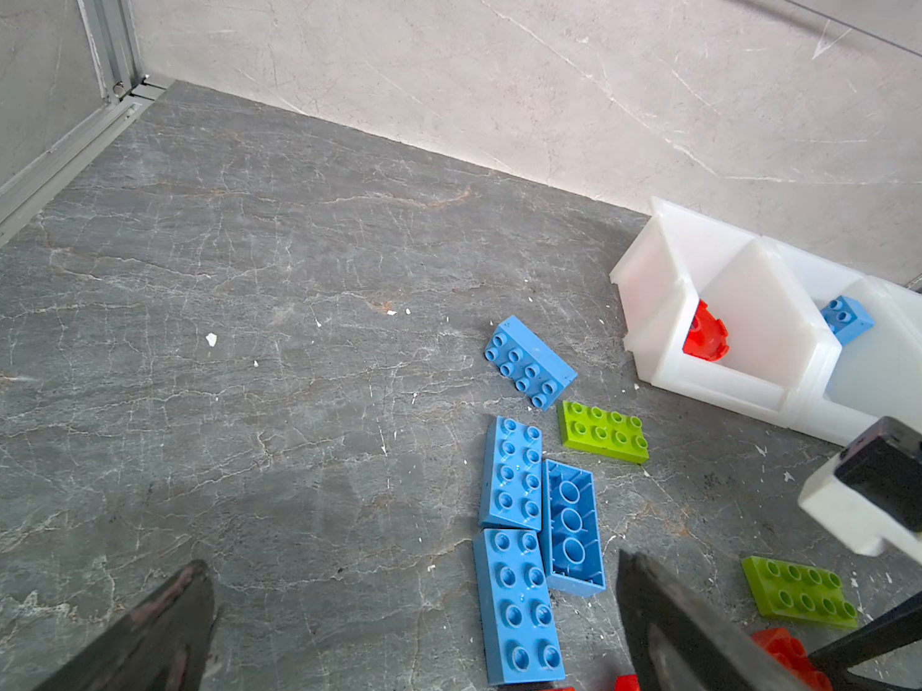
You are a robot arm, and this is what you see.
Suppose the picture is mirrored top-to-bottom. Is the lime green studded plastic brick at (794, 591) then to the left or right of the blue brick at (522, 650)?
right

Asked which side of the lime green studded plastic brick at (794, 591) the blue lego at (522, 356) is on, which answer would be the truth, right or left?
left

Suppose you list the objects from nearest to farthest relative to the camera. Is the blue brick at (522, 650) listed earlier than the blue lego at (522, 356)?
yes

